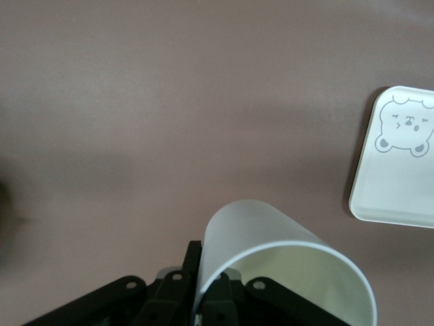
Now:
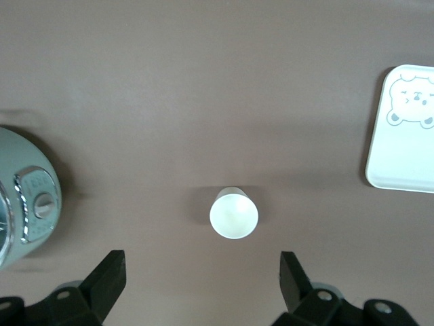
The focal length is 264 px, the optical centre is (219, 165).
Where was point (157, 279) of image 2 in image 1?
hidden
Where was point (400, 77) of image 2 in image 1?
[392, 99]
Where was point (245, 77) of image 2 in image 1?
[217, 89]
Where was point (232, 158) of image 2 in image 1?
[200, 182]
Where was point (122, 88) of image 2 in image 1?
[69, 96]
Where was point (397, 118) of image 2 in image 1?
[386, 144]
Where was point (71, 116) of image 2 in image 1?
[6, 126]
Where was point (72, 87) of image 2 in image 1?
[7, 91]
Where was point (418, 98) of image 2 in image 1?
[409, 123]
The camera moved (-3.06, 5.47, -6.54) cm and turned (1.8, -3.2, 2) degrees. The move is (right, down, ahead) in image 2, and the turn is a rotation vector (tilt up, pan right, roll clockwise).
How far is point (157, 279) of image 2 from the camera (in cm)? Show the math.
Same point in image 1: hidden, so can't triangulate
Depth by eye ≈ 53.9 cm
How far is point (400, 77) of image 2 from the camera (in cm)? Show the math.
Same point in image 1: (392, 99)
Lens distortion: small
Without the rotation = (392, 99) rotated by (-1.8, 3.2, -2) degrees = (410, 99)
Disparity in y = 99 - 77 = 22 px
Pixels from centre = 99 - 165 = -66 px
Depth = (focal length × move down - pixels from centre × move ahead) / disparity = (264 × 5.47 - (-66) × (-6.54)) / 22 = (1444.08 - 431.64) / 22 = 1012.44 / 22 = 46.0 cm
